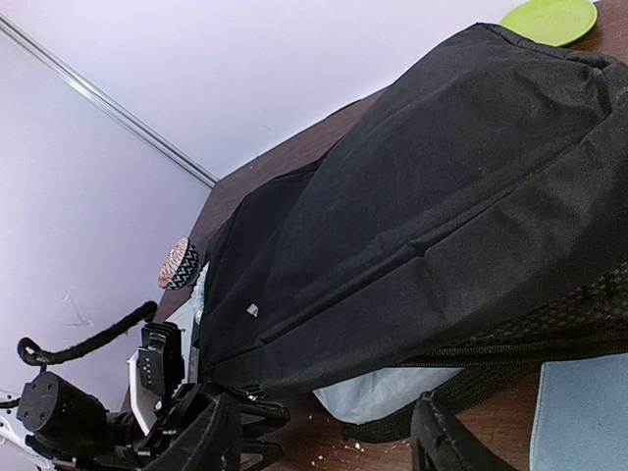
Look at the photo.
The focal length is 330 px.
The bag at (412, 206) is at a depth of 17.4 centimeters.
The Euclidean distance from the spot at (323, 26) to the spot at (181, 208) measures 62.0 centimeters.
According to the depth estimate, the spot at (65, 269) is 61.2 centimeters from the camera.
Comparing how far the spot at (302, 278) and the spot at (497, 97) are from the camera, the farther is the spot at (302, 278).
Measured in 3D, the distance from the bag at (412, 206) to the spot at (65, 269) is 77.9 centimeters.
